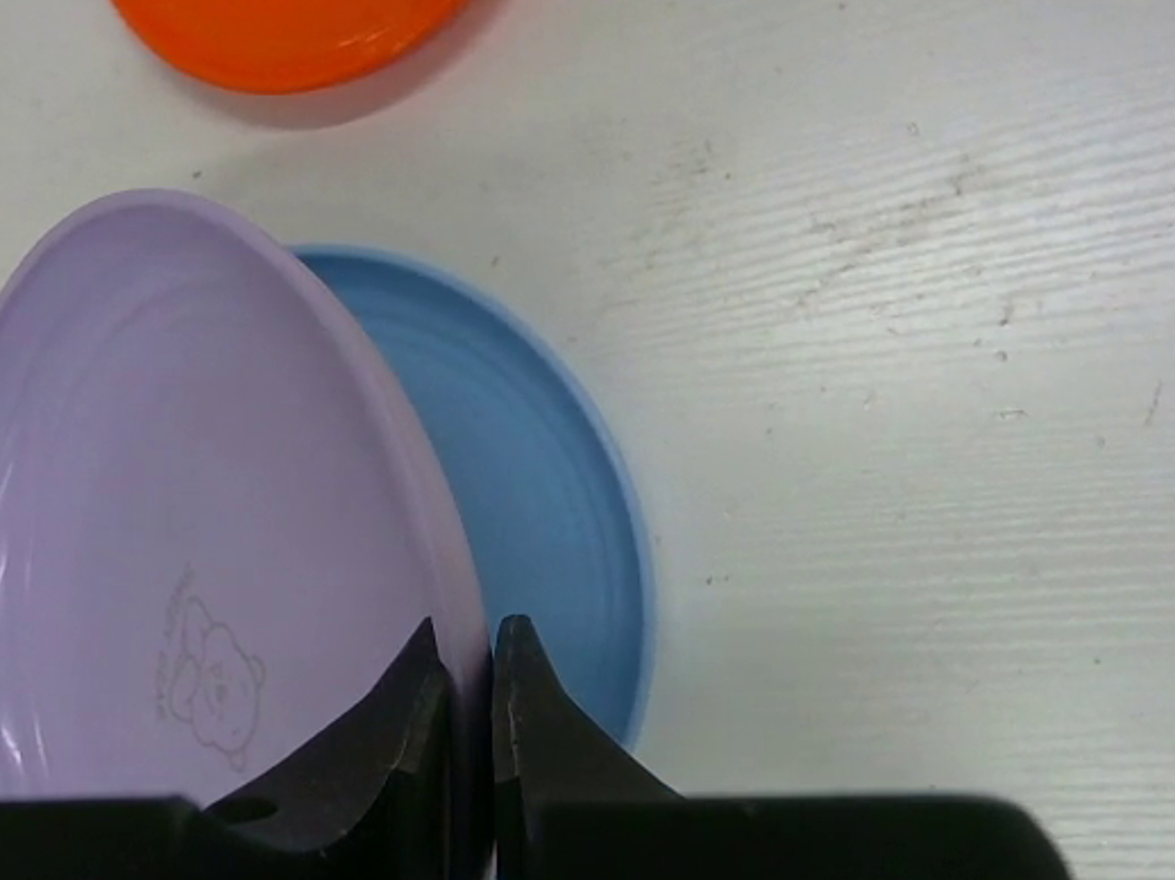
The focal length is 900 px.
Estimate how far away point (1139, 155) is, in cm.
20.6
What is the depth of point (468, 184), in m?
0.254
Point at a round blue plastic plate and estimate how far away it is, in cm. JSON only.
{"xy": [543, 515], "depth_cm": 24.4}
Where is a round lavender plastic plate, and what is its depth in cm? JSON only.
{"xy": [171, 515], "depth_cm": 20.1}
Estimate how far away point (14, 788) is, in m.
0.223
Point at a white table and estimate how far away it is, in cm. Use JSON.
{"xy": [962, 309], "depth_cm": 21.9}
